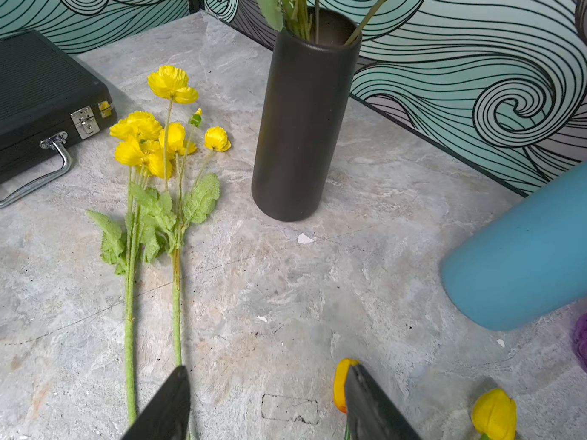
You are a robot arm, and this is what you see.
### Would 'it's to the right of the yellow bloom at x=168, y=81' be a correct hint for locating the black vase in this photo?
Yes

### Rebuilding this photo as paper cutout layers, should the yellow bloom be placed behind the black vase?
Yes

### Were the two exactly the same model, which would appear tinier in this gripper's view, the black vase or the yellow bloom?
The yellow bloom

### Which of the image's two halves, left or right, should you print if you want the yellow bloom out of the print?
Right

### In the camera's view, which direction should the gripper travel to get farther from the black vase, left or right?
Left

